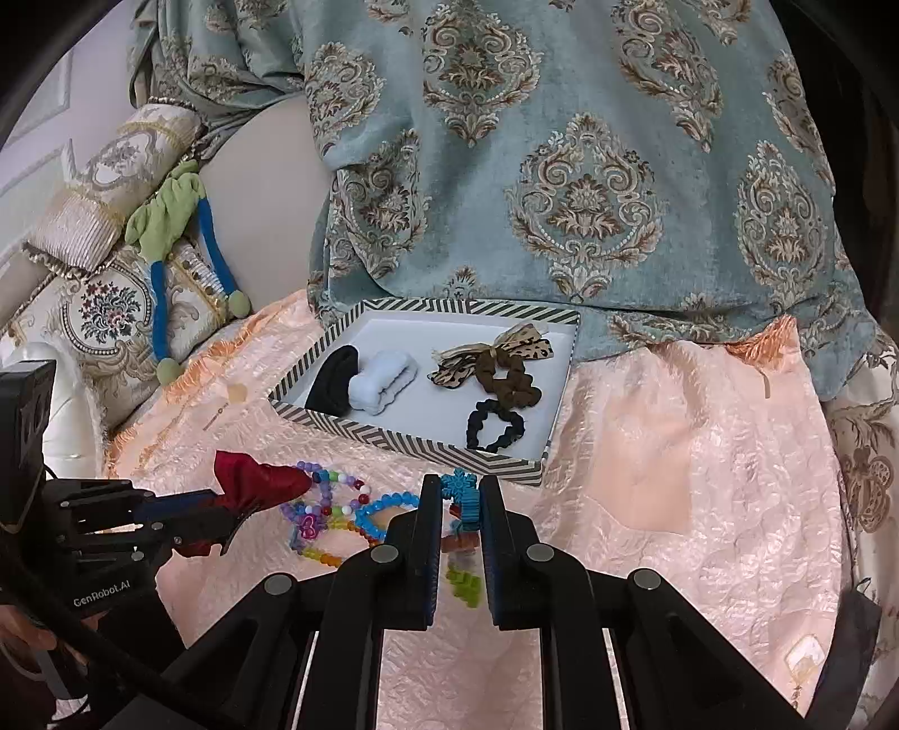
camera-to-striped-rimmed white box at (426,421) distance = 35.3 centimeters.
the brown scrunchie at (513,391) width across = 4.6 centimeters.
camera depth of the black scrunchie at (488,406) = 34.0 centimeters.
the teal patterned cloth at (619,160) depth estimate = 32.9 centimeters.
